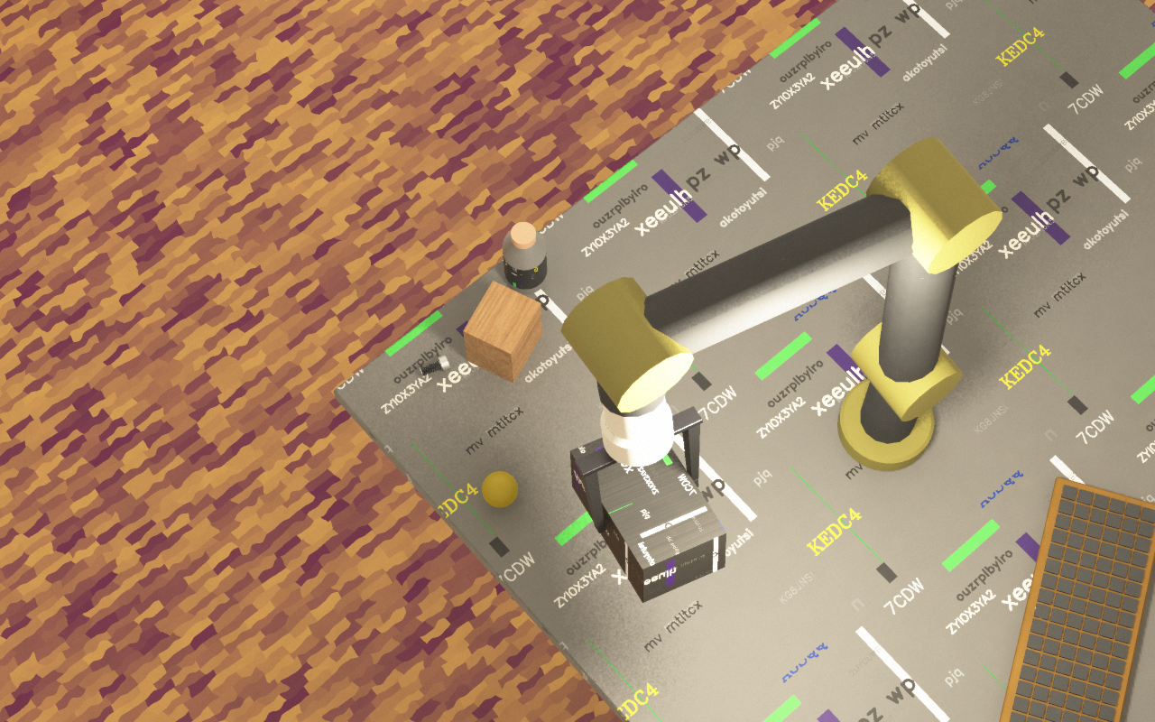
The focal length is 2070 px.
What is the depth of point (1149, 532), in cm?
242.3
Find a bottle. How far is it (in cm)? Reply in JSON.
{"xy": [524, 259], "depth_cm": 248.6}
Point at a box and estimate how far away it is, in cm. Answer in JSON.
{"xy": [655, 522], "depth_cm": 208.8}
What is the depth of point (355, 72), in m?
3.781
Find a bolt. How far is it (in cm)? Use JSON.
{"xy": [436, 365], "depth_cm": 251.4}
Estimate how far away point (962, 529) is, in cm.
244.4
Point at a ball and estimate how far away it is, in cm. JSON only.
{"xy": [500, 489], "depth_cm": 242.2}
